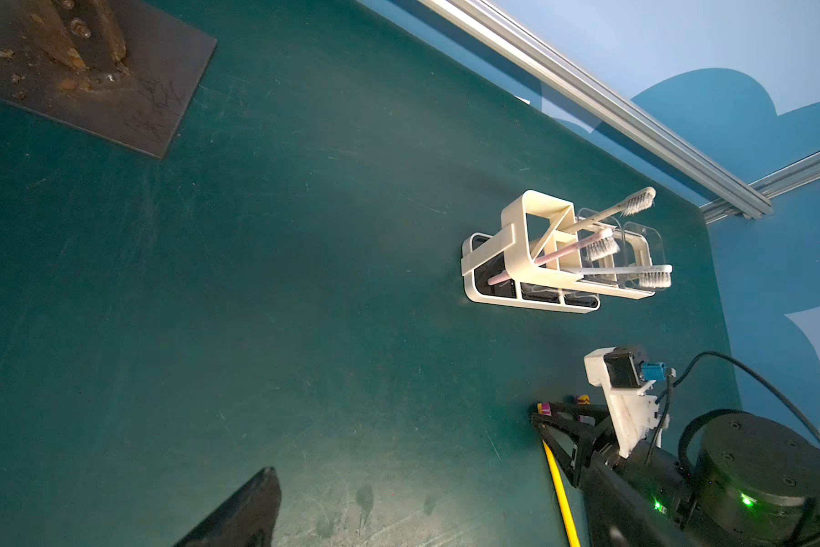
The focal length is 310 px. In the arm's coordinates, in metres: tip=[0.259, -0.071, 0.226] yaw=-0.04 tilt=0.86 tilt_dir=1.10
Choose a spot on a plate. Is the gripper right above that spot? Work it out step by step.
Plate: at (108, 71)
Going straight down, the gripper lands at: (328, 422)
Error right in the image ≈ -0.206 m
Error up in the image ≈ 0.268 m
Image right, in the arm's axes = (cos(yaw), sin(yaw)) = (cos(-0.04), sin(-0.04)) = (0.999, -0.040)
Image up, in the arm's axes = (-sin(yaw), cos(yaw)) = (0.040, 0.999)
Move = error right · image right + error up · image up = -0.206 · (0.999, -0.040) + 0.268 · (0.040, 0.999) = (-0.195, 0.276) m
New position = tip + move = (0.259, -0.071) + (-0.195, 0.276) = (0.064, 0.205) m
Length of the move = √((-0.195)² + 0.276²) = 0.338 m
Lined up (within 0.02 m)? 0.338 ≥ 0.02, so no
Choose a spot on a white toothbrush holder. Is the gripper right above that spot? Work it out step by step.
White toothbrush holder: at (516, 227)
Going straight down, the gripper lands at: (328, 422)
Error right in the image ≈ 0.143 m
Error up in the image ≈ 0.166 m
Image right, in the arm's axes = (cos(yaw), sin(yaw)) = (cos(-0.04), sin(-0.04)) = (0.999, -0.040)
Image up, in the arm's axes = (-sin(yaw), cos(yaw)) = (0.040, 0.999)
Move = error right · image right + error up · image up = 0.143 · (0.999, -0.040) + 0.166 · (0.040, 0.999) = (0.149, 0.160) m
New position = tip + move = (0.259, -0.071) + (0.149, 0.160) = (0.408, 0.089) m
Length of the move = √(0.149² + 0.160²) = 0.219 m
Lined up (within 0.02 m)? 0.219 ≥ 0.02, so no
